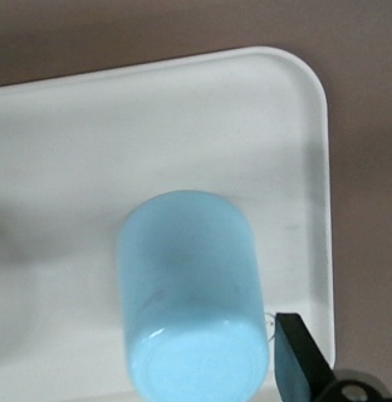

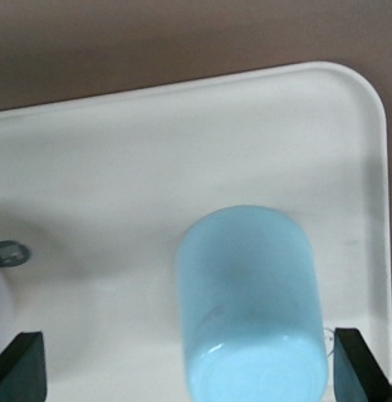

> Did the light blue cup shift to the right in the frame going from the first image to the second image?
yes
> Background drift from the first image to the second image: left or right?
right
